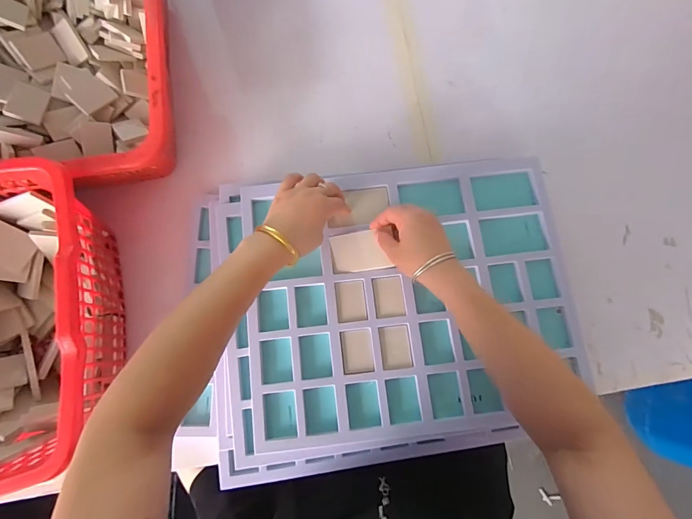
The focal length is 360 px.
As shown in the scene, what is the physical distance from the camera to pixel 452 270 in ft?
1.312

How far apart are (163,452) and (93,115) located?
0.482m

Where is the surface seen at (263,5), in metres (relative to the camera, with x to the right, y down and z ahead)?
(-0.151, -0.467, 0.662)

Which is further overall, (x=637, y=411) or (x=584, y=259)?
(x=637, y=411)

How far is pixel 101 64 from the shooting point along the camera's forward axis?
54.1 cm

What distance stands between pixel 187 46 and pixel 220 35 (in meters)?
0.060

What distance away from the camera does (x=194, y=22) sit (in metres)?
0.640

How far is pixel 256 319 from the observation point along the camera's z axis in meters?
0.471

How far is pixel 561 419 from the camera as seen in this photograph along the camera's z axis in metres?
0.329

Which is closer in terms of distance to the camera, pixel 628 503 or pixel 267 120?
pixel 628 503

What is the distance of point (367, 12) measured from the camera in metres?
0.639

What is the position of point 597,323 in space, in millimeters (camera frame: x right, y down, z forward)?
(370, 94, 530)

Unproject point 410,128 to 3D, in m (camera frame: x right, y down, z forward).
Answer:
(0.108, -0.222, 0.608)

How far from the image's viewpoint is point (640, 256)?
55.2cm

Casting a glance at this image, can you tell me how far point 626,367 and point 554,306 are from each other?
6.60 inches

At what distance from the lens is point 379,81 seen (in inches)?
24.52

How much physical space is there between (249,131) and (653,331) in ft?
2.319

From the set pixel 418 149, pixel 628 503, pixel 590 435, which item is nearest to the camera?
pixel 628 503

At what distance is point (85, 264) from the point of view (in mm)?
456

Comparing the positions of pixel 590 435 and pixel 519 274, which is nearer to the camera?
pixel 590 435

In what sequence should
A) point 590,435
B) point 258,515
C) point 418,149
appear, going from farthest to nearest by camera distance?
point 418,149
point 258,515
point 590,435

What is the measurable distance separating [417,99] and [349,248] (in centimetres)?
30.9

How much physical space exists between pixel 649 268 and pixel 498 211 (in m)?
0.249
